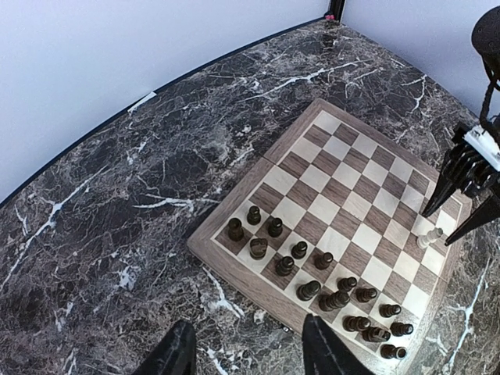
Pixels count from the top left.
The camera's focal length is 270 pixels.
Query: Tell me the sideways offset of the board near column 348, row 191 relative to the end effector. I need it in inches. Reply in plain English.
Result: The TCP must translate sideways to align with the board near column 348, row 191, by 5 inches right.
Query: Estimate how far from the lens the cream-white pawn near column 424, row 240 is. I need it in inches. Reply in plain English.
Result: The distance between the camera and the cream-white pawn near column 424, row 240 comes out to 10 inches.
Query: Which way should the end effector shift to line up with the cream-white pawn near column 424, row 240, left or right? Reply in plain English.
Result: Measured against the claw, the cream-white pawn near column 424, row 240 lies right.
